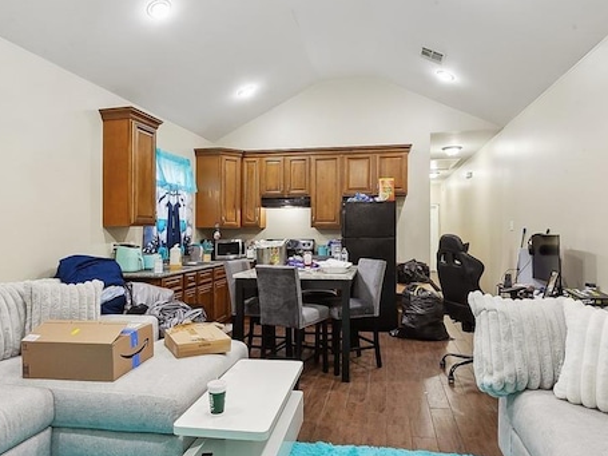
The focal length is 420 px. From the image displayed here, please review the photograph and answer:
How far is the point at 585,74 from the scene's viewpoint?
10.9ft

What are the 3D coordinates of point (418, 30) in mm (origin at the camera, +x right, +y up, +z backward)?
(1157, 1995, -4214)

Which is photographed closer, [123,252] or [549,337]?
[549,337]

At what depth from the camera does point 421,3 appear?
145 inches

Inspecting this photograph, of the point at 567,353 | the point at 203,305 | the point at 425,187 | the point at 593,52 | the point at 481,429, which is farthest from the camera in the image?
the point at 425,187

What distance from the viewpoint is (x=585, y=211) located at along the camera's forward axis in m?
3.33

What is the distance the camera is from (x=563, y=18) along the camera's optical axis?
3.07 metres

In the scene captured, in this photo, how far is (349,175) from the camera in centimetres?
612

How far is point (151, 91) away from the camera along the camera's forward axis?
4.61 meters

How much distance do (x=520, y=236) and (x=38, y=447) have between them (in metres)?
4.86

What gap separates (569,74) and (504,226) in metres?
2.41

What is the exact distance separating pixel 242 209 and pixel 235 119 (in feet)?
4.55

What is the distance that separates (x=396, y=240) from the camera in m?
5.68

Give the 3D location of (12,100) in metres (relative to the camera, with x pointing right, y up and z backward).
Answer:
(-2.17, 0.95, -3.10)

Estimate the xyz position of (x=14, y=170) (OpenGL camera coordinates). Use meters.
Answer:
(-2.17, 0.43, -3.12)

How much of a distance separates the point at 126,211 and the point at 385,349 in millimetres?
2965

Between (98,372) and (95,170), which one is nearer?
(98,372)

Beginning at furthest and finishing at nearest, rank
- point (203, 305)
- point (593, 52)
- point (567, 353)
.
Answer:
point (203, 305) → point (593, 52) → point (567, 353)

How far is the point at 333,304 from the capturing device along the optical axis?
3.94 meters

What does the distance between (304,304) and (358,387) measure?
971mm

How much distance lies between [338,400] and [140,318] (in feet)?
5.03

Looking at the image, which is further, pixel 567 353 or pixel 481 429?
pixel 481 429

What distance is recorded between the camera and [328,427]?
266cm
